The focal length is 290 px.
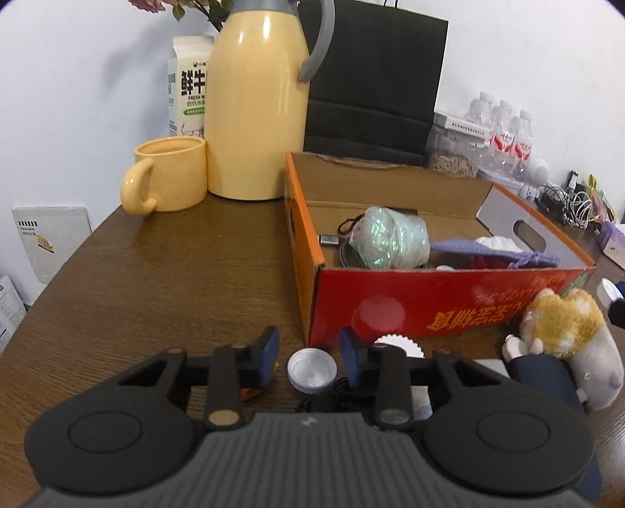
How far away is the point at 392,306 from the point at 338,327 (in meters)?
0.036

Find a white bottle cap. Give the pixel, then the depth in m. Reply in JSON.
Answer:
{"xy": [311, 370], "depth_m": 0.168}

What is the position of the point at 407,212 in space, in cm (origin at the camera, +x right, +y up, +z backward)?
(13.9, 6.9, -39.8)

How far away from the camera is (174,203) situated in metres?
0.330

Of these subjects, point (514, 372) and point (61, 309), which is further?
point (61, 309)

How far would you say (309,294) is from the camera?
0.564 ft

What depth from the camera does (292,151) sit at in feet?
1.176

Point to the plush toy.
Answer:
(563,336)

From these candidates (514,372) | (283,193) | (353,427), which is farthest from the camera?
(283,193)

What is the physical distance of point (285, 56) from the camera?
0.918ft

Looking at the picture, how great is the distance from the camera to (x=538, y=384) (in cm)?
14.2

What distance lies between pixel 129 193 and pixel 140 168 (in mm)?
32

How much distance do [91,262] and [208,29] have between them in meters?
0.508

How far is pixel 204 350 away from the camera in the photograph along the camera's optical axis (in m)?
0.183

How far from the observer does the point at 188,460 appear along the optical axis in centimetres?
4.3

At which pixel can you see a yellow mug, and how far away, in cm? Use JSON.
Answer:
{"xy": [168, 180], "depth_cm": 31.0}

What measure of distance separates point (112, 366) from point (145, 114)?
593 millimetres

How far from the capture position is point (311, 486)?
0.038m

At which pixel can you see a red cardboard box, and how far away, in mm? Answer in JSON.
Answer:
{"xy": [430, 301], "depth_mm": 177}

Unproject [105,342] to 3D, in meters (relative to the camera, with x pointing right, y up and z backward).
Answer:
(-0.151, -0.060, -0.171)

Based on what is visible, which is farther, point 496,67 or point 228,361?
point 496,67
